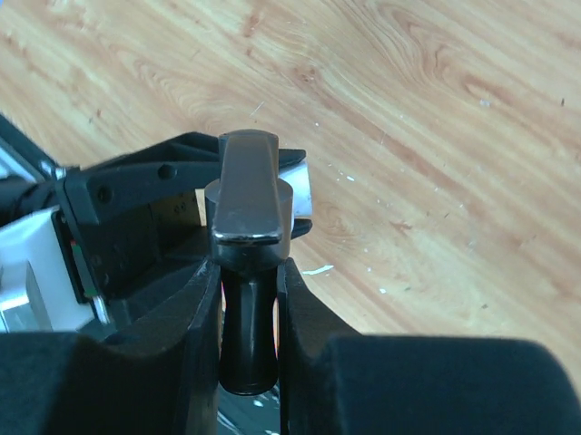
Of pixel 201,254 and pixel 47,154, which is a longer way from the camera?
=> pixel 47,154
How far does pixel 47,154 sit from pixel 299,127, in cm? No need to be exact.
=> 34 cm
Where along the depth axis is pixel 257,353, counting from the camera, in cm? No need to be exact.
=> 11 cm
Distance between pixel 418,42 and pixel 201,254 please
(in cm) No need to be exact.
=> 34 cm
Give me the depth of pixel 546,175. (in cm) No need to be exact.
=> 39 cm
